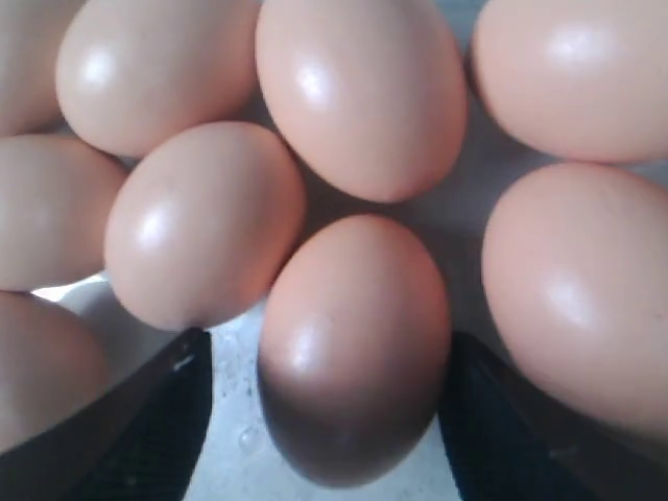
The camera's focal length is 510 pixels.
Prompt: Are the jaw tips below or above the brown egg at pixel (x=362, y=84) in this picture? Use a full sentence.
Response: The jaw tips appear below the brown egg at pixel (x=362, y=84) in the picture.

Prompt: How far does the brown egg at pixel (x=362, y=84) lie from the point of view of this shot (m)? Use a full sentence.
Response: The distance between the lens and the brown egg at pixel (x=362, y=84) is 0.098 meters.

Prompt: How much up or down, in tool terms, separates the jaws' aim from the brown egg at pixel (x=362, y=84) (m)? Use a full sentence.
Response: The gripper's vertical error to the brown egg at pixel (x=362, y=84), expressed in its own frame, is 0.063 meters up.

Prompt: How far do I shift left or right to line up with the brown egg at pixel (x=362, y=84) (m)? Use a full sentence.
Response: Measured sideways from the fingers, the position of the brown egg at pixel (x=362, y=84) is 0.006 meters to the right.

